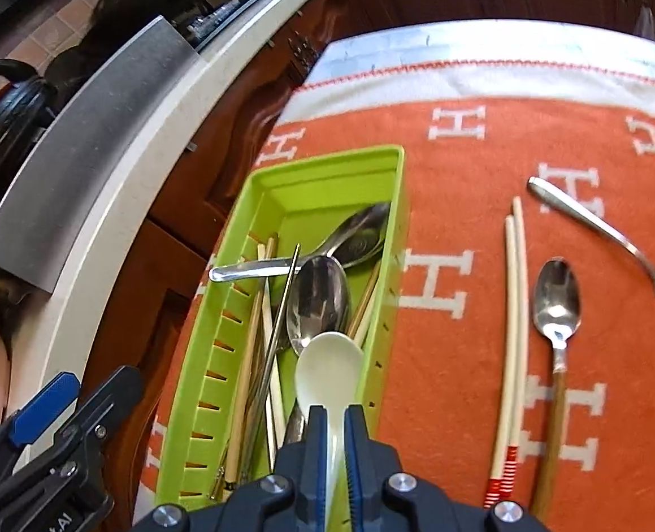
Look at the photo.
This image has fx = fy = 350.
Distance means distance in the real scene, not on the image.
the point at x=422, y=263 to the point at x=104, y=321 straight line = 272 mm
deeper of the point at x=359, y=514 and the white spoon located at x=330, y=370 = The white spoon located at x=330, y=370
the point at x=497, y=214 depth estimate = 203 mm
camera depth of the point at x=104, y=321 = 266 mm
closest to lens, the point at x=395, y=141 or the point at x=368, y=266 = The point at x=368, y=266
